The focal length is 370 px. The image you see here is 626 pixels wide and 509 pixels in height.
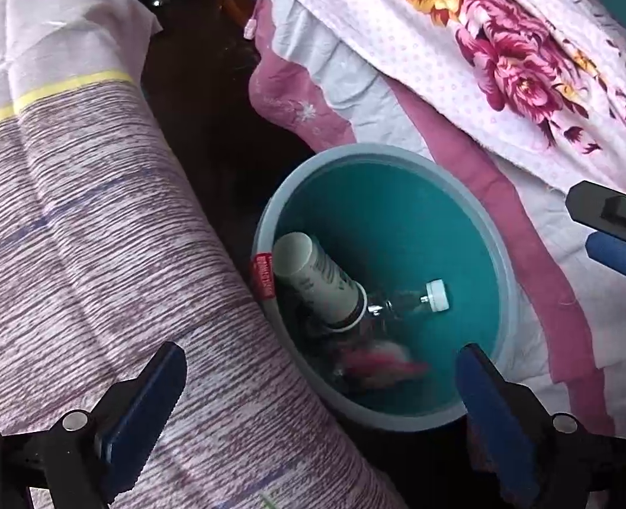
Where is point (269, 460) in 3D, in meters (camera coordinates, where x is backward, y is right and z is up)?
(-0.145, -0.020, -0.092)

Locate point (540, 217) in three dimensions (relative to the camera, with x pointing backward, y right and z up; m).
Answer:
(-0.311, 0.227, 0.036)

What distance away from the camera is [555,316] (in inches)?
13.16

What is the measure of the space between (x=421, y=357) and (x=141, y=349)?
30.5cm

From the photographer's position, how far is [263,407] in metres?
0.15

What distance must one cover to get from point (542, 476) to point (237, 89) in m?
1.02

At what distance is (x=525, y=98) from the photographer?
0.861ft

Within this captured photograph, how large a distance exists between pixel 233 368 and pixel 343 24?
401 millimetres

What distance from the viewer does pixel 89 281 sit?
0.15 m

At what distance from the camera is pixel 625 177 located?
0.23 meters

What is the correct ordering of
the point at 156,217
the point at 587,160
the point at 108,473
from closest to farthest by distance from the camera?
the point at 108,473
the point at 156,217
the point at 587,160

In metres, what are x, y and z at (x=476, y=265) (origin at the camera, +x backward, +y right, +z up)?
(-0.335, 0.162, -0.011)

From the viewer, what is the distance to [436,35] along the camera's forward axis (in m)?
0.30

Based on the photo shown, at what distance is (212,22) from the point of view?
3.176 ft

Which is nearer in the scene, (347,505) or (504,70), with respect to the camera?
(347,505)

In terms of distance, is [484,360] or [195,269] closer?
[484,360]

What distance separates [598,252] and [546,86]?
16.3cm

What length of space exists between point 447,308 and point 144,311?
0.974ft

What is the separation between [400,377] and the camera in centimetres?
34.5

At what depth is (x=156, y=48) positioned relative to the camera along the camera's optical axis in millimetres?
885

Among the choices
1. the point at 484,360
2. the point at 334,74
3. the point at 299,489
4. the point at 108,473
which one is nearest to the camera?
the point at 108,473

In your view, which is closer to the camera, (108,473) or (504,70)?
(108,473)

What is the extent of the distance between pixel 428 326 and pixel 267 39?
1.671 ft
